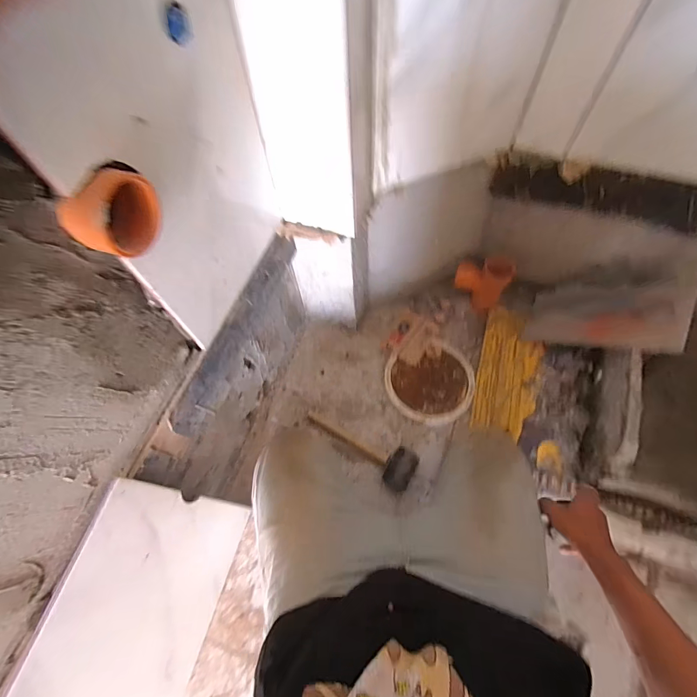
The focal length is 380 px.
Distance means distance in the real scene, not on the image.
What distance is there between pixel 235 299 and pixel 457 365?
0.549 metres

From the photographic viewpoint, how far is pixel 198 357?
1.724 ft

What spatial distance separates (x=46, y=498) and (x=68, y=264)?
236mm

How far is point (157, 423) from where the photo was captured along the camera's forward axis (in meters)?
0.493

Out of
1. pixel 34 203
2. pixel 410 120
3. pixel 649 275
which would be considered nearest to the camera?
pixel 34 203

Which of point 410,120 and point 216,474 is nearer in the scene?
point 410,120

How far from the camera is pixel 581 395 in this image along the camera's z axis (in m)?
0.845

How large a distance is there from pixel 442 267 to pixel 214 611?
86.1 cm

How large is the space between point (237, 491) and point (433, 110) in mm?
793

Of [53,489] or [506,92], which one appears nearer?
[53,489]

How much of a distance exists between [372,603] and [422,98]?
636mm

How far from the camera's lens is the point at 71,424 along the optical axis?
373 millimetres

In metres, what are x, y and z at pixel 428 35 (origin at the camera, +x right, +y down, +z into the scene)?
(0.093, -0.366, 0.449)

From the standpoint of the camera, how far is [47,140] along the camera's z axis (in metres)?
0.250

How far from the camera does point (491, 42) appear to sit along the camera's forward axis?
1.613ft

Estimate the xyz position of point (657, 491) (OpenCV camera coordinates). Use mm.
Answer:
(547, 254, 696)

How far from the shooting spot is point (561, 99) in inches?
22.76

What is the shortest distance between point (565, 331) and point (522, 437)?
0.244 metres

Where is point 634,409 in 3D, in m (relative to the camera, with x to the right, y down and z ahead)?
(0.513, 0.111, 0.705)

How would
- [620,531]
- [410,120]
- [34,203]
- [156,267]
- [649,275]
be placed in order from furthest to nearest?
[649,275] > [620,531] > [410,120] > [156,267] > [34,203]

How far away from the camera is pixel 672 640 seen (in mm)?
408

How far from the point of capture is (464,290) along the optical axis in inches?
37.55

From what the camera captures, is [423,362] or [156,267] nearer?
[156,267]
